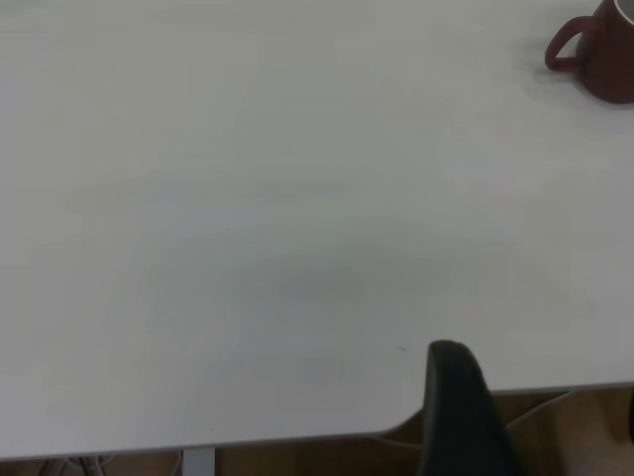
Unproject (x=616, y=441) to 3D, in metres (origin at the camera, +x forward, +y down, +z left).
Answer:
(1.045, 0.336, -0.499)

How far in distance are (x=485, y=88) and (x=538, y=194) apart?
0.114m

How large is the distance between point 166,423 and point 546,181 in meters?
0.351

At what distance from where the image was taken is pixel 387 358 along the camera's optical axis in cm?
44.1

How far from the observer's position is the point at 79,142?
0.521m

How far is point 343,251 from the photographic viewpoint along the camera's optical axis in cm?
47.7

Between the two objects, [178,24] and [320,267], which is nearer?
[320,267]

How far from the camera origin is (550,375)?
1.429 feet

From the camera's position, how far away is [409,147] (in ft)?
1.703

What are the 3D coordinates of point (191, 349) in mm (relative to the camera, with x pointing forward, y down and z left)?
(444, 76, 96)

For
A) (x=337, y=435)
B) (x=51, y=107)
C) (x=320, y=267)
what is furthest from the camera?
(x=51, y=107)

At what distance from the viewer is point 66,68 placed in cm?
55.5

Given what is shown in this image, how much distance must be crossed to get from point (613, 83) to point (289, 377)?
0.373 metres

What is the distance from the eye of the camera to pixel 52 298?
1.510 feet

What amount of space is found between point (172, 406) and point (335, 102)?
0.289m

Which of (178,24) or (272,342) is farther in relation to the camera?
(178,24)

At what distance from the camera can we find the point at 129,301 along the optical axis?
45.9 cm

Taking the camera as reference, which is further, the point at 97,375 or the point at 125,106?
the point at 125,106

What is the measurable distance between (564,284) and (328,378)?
19.4cm

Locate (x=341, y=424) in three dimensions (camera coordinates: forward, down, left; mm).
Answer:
(421, 124, -12)

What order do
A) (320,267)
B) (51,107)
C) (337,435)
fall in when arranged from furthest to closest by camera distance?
(51,107), (320,267), (337,435)

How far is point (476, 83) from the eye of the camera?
21.60 inches

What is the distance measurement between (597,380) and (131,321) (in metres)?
0.340
